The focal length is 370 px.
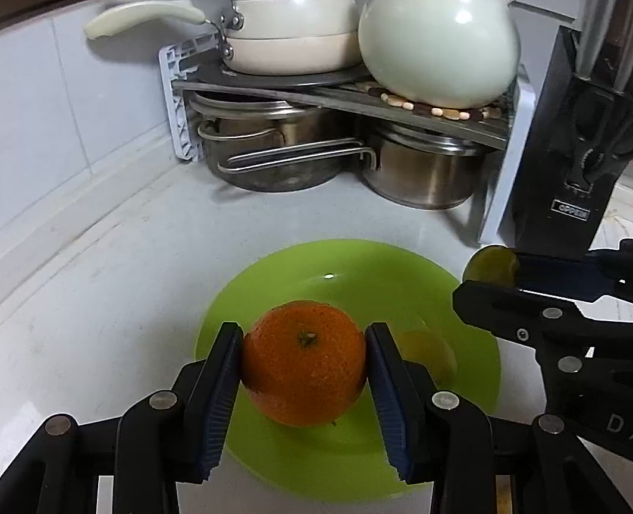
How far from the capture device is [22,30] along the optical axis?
8.38 inches

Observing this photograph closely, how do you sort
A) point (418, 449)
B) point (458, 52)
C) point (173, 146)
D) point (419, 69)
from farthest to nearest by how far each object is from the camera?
point (173, 146) → point (419, 69) → point (458, 52) → point (418, 449)

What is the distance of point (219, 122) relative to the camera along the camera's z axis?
373mm

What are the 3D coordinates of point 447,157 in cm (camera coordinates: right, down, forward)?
(13.7, -10.2, 35.2)

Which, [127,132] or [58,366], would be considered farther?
[127,132]

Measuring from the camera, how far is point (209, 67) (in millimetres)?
387

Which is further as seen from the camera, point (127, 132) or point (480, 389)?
point (127, 132)

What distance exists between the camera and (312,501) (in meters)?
0.189

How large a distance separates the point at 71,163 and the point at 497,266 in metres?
0.419

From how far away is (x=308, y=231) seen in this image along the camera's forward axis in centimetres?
37.6

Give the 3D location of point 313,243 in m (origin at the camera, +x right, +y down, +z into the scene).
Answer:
(-0.003, -0.012, 0.329)

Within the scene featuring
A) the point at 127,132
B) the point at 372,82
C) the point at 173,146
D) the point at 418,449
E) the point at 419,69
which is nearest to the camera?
the point at 418,449

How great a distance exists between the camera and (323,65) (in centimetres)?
34.0

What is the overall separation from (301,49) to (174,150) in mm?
237

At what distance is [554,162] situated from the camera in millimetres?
282

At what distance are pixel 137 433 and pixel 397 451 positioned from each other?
0.189ft

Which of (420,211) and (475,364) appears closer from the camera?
(475,364)

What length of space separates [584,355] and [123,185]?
1.523 feet

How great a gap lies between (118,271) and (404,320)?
0.273 meters

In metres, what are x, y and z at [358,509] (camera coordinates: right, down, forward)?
(0.027, 0.155, 0.184)

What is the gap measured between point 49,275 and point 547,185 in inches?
20.31

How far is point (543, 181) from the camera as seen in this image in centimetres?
29.7

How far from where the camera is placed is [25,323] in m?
0.269
